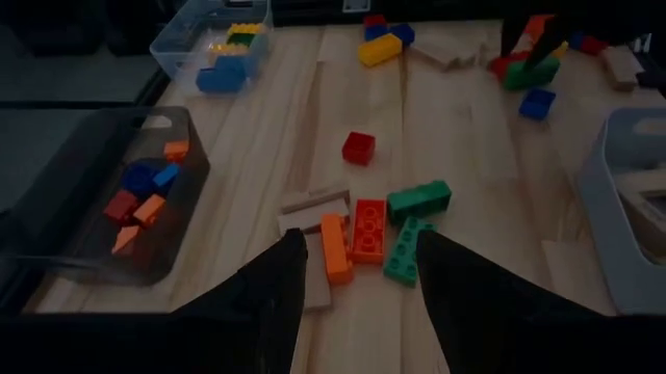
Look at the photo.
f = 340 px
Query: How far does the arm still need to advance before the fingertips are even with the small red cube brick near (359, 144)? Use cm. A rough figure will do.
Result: 30cm.
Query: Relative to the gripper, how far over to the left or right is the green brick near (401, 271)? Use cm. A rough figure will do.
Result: 5cm to the right.
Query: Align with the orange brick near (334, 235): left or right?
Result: Left.
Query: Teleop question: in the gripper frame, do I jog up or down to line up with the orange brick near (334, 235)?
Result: Down.
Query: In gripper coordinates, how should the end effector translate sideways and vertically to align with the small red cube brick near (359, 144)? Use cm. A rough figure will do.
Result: 2cm to the right, 3cm down.
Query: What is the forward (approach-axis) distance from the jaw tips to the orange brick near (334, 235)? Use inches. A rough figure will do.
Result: 8in.
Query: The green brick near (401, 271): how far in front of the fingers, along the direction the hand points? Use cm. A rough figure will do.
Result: 17cm.
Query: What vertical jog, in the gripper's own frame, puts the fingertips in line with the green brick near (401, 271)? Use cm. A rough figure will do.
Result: 12cm down.
